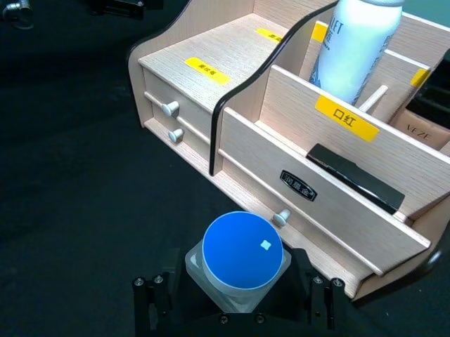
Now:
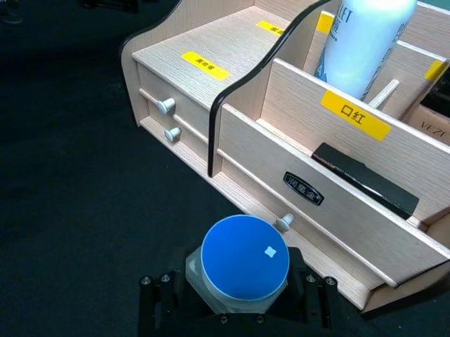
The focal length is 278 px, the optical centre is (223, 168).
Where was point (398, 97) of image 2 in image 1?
[387, 102]
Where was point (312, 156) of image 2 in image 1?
[307, 156]
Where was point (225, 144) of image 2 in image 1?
[226, 145]
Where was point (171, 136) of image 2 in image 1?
[175, 137]
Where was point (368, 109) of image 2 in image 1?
[358, 113]
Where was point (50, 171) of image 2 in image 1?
[60, 170]
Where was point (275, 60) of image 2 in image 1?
[272, 66]
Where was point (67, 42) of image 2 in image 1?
[72, 46]
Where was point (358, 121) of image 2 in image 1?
[349, 124]
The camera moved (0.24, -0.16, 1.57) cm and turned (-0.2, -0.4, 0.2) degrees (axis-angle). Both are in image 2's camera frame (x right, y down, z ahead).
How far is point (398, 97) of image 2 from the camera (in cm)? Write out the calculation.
In image 1: (387, 102)
Lens distortion: small
Without the rotation = (387, 102) rotated by (0.2, 0.4, -0.2) degrees = (390, 100)
Disparity in x = 390 - 398 = -8 px, too small to triangulate
Estimated depth ≈ 22.1 cm
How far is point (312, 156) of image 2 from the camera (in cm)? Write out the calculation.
In image 1: (307, 156)
Lens distortion: small
Without the rotation = (307, 156) rotated by (0.2, 0.4, -0.2) degrees = (309, 155)
Disparity in x = 309 - 312 = -3 px, too small to triangulate
Estimated depth ≈ 21.1 cm
